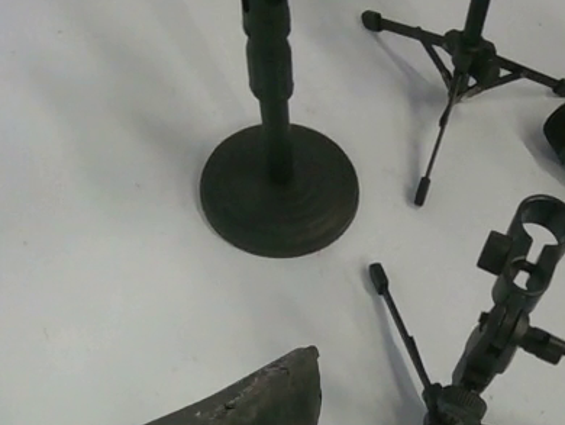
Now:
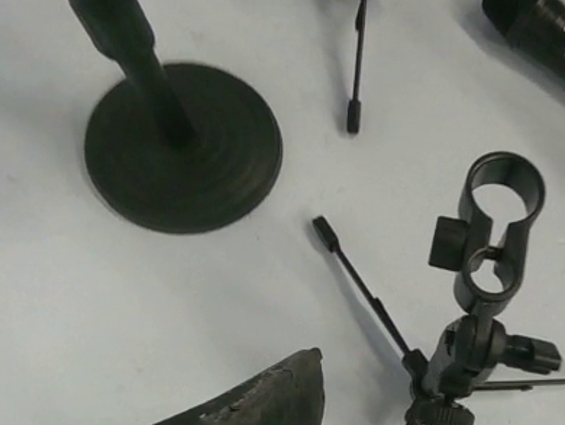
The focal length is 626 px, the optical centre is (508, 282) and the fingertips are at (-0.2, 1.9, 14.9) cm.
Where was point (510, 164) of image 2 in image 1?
[550, 209]
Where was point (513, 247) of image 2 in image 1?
[545, 263]
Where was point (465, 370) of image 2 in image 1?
[490, 348]
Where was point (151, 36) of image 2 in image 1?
[291, 89]
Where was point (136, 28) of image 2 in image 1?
[285, 78]
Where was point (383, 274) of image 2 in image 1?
[419, 320]
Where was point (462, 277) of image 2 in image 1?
[502, 278]
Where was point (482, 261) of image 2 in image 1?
[519, 271]
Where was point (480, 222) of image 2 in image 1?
[522, 242]
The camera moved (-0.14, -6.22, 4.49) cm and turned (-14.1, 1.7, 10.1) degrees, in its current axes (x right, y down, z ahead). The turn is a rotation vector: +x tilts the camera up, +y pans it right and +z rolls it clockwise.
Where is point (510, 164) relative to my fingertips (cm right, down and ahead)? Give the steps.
Same point in image 1: (550, 209)
Lens distortion: small
Without the rotation = (550, 209) rotated by (14.1, -1.7, -10.1) degrees = (505, 41)
Parallax in y = 41 − 164 = -123 px
Pixels from centre = 41 − 282 = -241 px
Depth = (focal length × move down − pixels from centre × move ahead) / parallax = (626 × (-6.22) − (-241) × 4.49) / (-123) = (-3893.72 − (-1082.09)) / (-123) = -2811.63 / (-123) = 22.9 cm
Right of the camera = (x − centre x) × depth / focal length = (510 − 508) × 22.9 / 626 = 0.1 cm
Down from the camera = (y − centre y) × depth / focal length = (164 − 282) × 22.9 / 626 = -4.3 cm
Offset = (right, down, depth) − fingertips = (0.1, -4.3, 22.9) − (-0.2, 1.9, 14.9) = (0.3, -6.2, 8.0) cm
Between the fingers? no
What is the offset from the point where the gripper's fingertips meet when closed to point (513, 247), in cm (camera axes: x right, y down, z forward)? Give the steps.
Same point in image 1: (545, 263)
Lens distortion: small
Without the rotation = (545, 263) rotated by (14.1, -1.7, -10.1) degrees = (509, 100)
Parallax in y = 100 − 247 = -147 px
Pixels from centre = 100 − 282 = -182 px
Depth = (focal length × move down − pixels from centre × move ahead) / parallax = (626 × (-6.22) − (-182) × 4.49) / (-147) = (-3893.72 − (-817.18)) / (-147) = -3076.54 / (-147) = 20.9 cm
Right of the camera = (x − centre x) × depth / focal length = (513 − 508) × 20.9 / 626 = 0.2 cm
Down from the camera = (y − centre y) × depth / focal length = (247 − 282) × 20.9 / 626 = -1.2 cm
Offset = (right, down, depth) − fingertips = (0.2, -1.2, 20.9) − (-0.2, 1.9, 14.9) = (0.4, -3.1, 6.0) cm
Between the fingers? no
